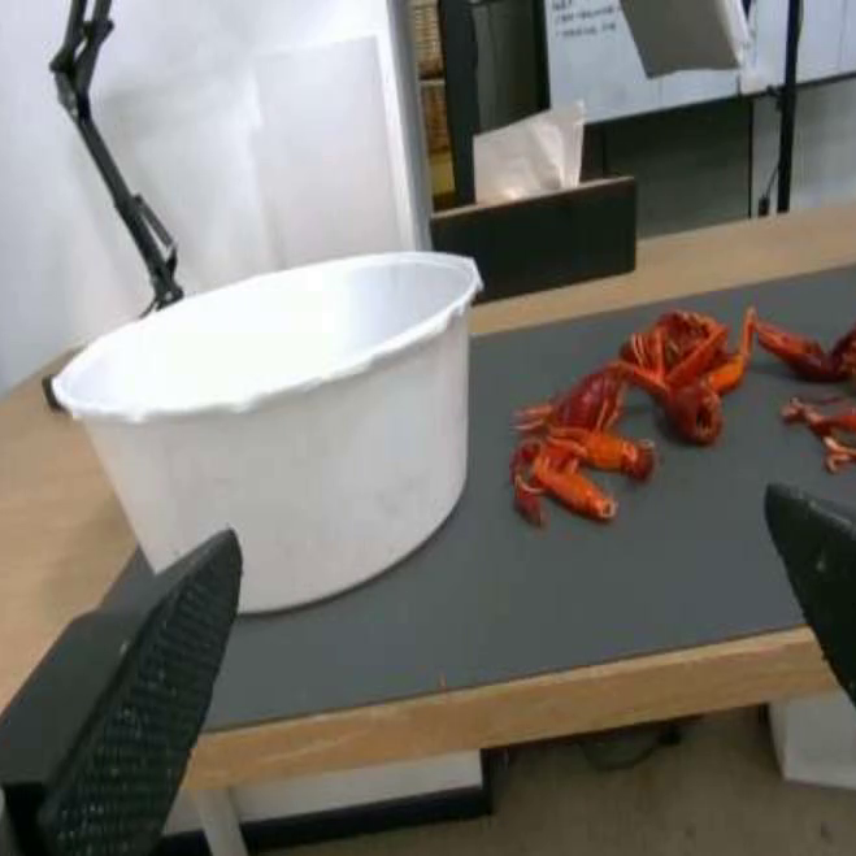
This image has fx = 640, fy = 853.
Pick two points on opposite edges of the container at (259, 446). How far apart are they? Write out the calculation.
Actual size ≈ 18.0 cm
Edges: (116, 491), (467, 381)
Size in the image = √((467 − 116)² + (491 − 381)²) = 368 px
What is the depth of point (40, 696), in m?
0.07
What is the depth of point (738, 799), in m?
1.15
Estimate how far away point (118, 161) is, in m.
0.85
